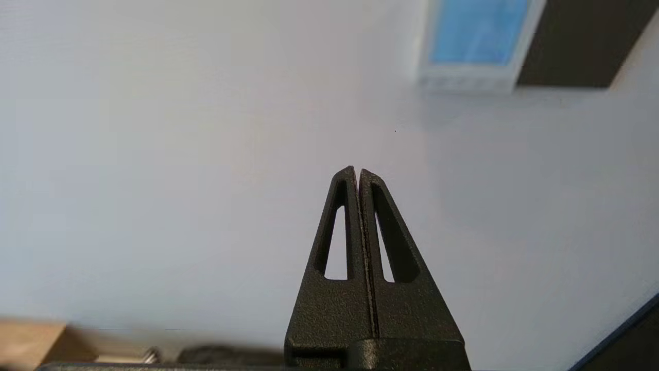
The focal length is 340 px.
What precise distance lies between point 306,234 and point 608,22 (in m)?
0.33

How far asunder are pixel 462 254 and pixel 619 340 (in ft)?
1.22

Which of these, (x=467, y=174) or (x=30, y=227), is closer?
(x=467, y=174)

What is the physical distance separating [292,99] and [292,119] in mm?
20

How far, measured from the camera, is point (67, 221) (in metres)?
0.40

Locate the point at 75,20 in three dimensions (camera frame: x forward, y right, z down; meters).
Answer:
(0.253, -0.193, -0.130)

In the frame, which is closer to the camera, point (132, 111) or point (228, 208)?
point (132, 111)

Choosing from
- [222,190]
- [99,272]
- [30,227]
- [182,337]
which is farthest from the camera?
[182,337]

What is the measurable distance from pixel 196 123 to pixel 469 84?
0.796 feet

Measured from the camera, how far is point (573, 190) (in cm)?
34.8

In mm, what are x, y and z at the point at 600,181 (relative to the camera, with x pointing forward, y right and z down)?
(339, 277, -10)

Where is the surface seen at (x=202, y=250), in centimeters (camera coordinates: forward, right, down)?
(42.9, -16.4, 7.6)

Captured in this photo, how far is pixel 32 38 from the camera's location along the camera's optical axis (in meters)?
0.26

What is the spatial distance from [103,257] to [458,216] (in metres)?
0.46

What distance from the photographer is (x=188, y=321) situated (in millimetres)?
546

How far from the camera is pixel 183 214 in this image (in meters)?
0.39

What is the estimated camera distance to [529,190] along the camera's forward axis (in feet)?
1.15

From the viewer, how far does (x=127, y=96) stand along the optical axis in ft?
0.96

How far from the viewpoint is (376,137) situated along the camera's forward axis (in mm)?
317

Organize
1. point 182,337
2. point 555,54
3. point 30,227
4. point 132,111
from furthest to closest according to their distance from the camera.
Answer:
point 182,337 → point 30,227 → point 132,111 → point 555,54

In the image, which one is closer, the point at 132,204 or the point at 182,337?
the point at 132,204

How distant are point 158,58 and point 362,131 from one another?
0.599ft

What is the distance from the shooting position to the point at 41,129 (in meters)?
0.32
